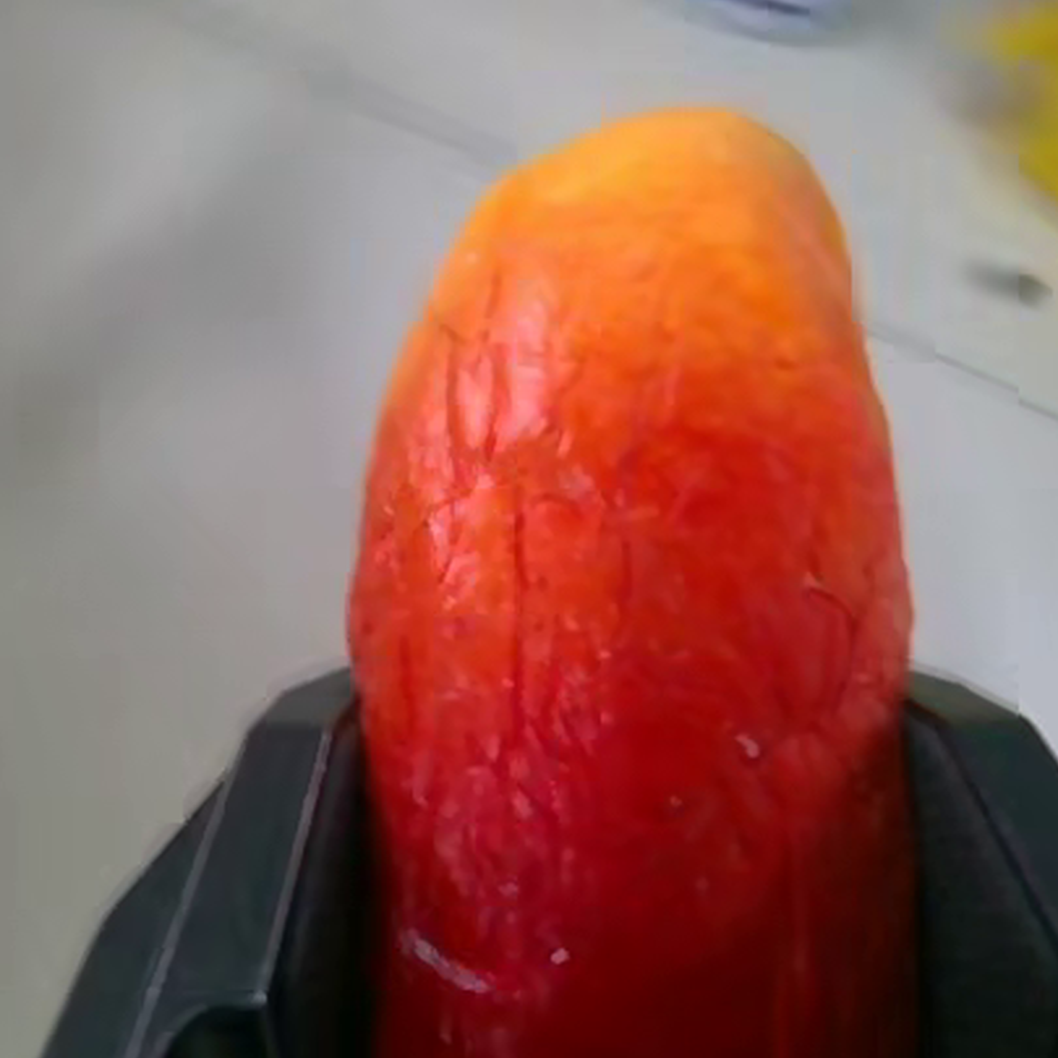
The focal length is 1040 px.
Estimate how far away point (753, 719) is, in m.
0.07
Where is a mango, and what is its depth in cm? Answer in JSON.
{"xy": [633, 667], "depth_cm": 6.4}
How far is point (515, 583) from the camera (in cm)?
6.7
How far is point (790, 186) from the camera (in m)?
0.09
